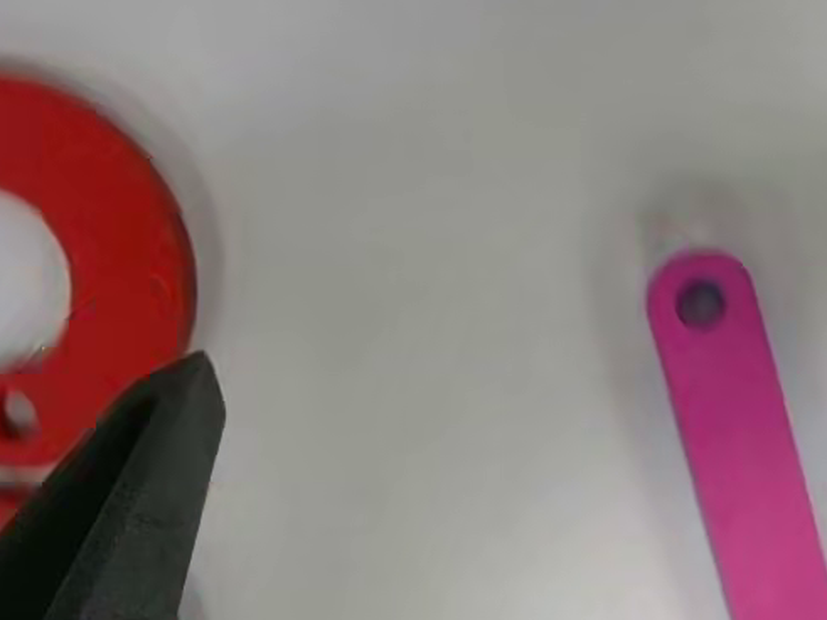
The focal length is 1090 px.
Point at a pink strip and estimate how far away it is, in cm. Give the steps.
Location: (704, 304)
Edge pixels: (720, 575), (821, 548)
Apparent size = √((821 − 720)² + (575 − 548)²) = 105 px
Physical size ≈ 2.0 cm
Depth = focal length × physical size ÷ apparent size = 1090 × 2.0 ÷ 105 = 20.8 cm
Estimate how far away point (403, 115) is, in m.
0.194
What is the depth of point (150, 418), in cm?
10.7
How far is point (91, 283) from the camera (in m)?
0.190
